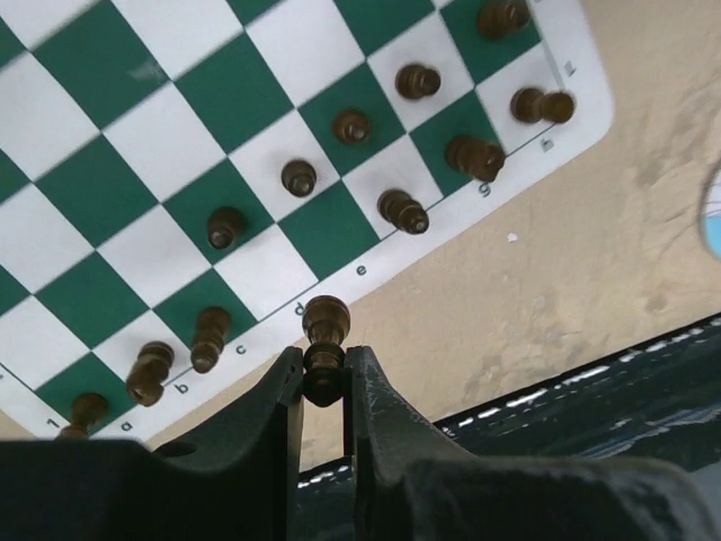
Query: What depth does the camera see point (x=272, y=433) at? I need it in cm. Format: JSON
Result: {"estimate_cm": 8.4}
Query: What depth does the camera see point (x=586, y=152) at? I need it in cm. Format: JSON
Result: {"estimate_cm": 24.5}
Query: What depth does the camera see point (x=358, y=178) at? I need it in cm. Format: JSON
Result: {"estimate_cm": 22.8}
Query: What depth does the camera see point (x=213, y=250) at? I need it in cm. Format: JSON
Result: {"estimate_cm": 22.8}
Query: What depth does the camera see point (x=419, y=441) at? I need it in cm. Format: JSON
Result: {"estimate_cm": 8.1}
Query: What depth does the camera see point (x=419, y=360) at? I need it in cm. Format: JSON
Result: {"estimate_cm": 27.2}
